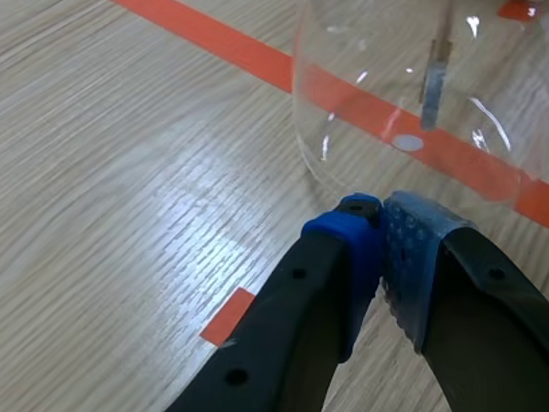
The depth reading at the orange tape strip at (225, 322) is 0.16 metres.
